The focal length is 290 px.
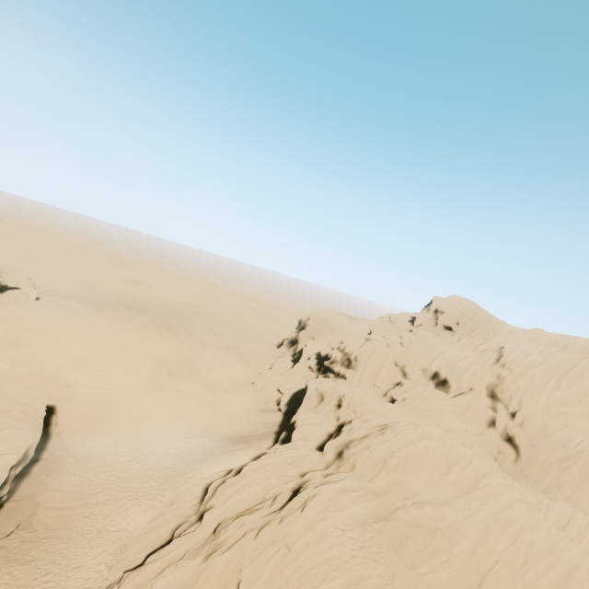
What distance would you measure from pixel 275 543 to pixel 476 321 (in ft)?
141

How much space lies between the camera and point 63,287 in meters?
78.9

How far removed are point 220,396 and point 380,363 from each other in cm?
2383

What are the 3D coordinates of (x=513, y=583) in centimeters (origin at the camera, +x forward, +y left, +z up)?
(1906, -1415, -1873)

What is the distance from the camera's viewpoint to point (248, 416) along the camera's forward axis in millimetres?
41219

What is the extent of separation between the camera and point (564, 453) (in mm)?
28578

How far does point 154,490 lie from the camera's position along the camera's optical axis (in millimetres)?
25312

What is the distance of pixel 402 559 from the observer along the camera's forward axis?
17.5 meters

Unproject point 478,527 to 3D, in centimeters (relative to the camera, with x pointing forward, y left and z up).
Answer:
(2031, -1266, -1609)

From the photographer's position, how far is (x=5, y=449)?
20500mm

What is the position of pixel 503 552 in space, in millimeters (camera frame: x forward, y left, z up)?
(19828, -14097, -17381)

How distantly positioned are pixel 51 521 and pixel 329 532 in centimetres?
2027

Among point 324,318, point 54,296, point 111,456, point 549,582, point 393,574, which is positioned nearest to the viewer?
point 393,574

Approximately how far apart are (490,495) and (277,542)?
1718 cm

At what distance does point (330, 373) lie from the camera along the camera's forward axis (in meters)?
46.7

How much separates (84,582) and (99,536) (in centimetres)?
295

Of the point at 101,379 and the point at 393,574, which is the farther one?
the point at 101,379

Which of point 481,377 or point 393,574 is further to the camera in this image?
point 481,377

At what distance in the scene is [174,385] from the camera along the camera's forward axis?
40312 mm

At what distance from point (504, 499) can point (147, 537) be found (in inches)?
1061

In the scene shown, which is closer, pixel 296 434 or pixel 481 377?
pixel 296 434

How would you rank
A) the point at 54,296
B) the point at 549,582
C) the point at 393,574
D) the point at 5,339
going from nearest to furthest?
the point at 393,574
the point at 549,582
the point at 5,339
the point at 54,296

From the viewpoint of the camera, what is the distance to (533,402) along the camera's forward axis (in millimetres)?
32906
